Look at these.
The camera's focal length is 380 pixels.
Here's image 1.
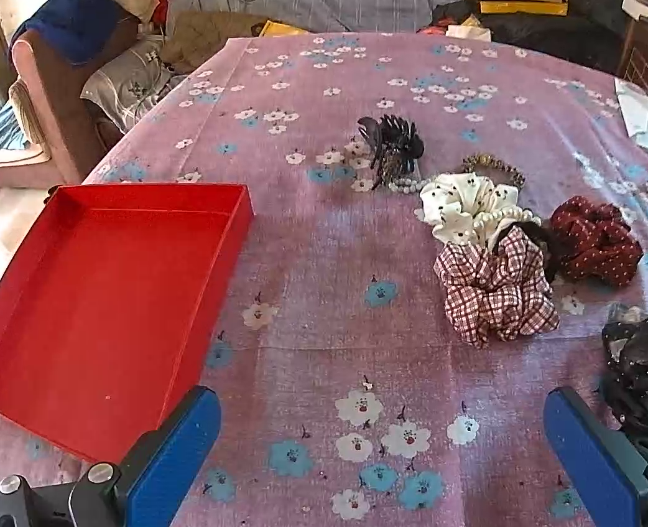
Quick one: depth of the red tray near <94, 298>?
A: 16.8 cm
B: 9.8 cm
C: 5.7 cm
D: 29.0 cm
D
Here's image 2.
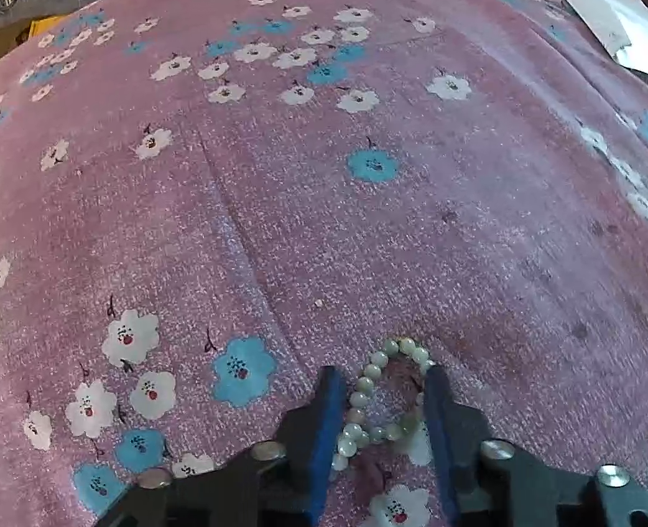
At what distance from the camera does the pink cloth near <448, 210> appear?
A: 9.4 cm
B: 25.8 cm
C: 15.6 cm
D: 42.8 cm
C
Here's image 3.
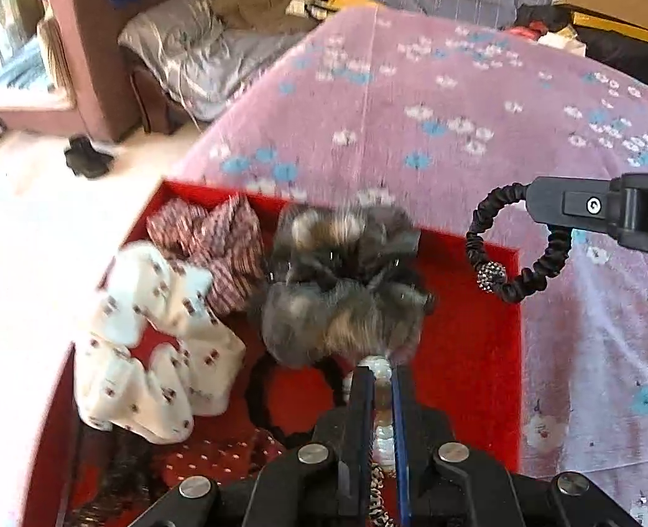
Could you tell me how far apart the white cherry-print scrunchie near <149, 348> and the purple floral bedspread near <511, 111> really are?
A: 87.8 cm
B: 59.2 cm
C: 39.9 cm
C
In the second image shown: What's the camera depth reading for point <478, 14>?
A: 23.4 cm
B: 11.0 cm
A
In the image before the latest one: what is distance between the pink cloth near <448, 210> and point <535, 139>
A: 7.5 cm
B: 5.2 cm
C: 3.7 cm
A
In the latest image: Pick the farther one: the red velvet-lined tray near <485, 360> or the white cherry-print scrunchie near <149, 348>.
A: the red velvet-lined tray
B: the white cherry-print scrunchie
A
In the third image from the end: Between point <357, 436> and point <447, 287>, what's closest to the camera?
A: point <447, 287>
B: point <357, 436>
B
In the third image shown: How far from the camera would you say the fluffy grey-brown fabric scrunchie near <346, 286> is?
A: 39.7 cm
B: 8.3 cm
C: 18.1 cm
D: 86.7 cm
C
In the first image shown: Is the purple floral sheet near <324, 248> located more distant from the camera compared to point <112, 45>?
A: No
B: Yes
A
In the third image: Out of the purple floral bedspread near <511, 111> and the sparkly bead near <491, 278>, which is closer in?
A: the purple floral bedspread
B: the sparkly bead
B
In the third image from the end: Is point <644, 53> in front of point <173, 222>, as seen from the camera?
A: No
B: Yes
A
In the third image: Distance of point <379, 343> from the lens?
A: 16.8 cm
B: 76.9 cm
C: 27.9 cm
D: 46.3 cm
A
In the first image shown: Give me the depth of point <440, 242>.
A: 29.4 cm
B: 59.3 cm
A
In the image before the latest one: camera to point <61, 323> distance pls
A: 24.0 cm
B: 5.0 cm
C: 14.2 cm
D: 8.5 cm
C
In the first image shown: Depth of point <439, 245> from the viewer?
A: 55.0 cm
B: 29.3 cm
B
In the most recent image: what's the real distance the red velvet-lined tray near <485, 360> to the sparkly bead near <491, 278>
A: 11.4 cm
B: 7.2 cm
B
